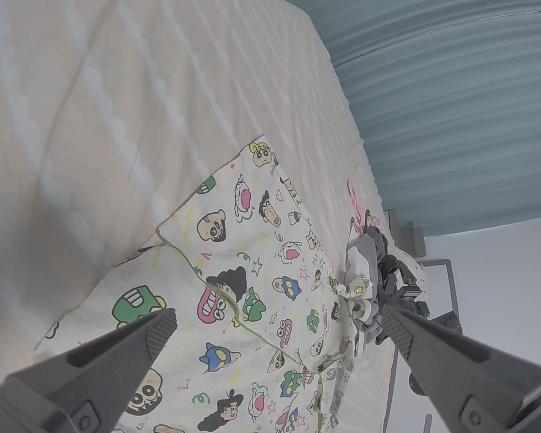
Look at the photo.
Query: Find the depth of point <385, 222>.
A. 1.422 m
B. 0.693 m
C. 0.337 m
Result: A
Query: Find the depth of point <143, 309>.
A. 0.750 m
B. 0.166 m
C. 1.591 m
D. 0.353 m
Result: B
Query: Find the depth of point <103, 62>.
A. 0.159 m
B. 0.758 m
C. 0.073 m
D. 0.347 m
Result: A
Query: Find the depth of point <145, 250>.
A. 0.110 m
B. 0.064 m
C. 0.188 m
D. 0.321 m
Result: C
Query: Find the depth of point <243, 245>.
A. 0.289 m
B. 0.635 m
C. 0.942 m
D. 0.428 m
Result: A
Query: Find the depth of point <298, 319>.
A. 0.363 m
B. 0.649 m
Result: A
